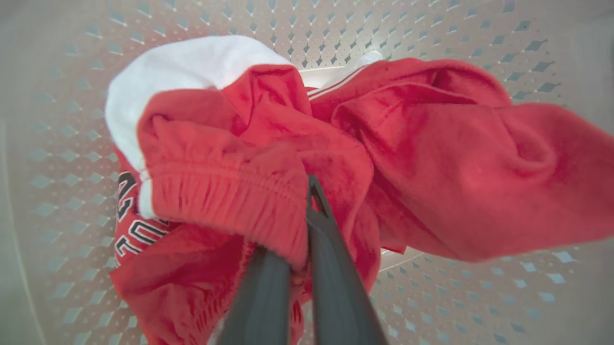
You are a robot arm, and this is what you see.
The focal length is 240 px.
| lens-to-spot at pixel x=390, y=134 distance | 10.9cm. |
| the spot at pixel x=248, y=127 depth from viewpoint | 14.6cm. |
| depth of the spot at pixel x=370, y=78 | 12.1cm. |
| the spot at pixel x=486, y=188 depth (from camera) | 7.9cm. |
| estimated depth of the spot at pixel x=321, y=129 | 13.2cm. |
